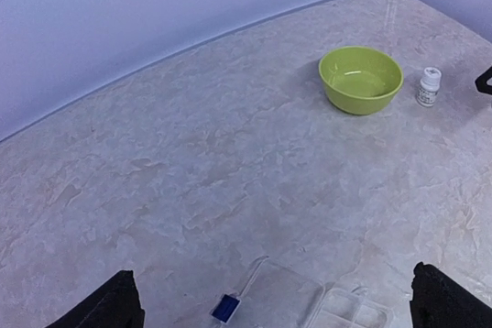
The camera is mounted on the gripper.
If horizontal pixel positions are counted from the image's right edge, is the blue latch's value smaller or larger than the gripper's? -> larger
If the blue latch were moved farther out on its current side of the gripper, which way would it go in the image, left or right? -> left
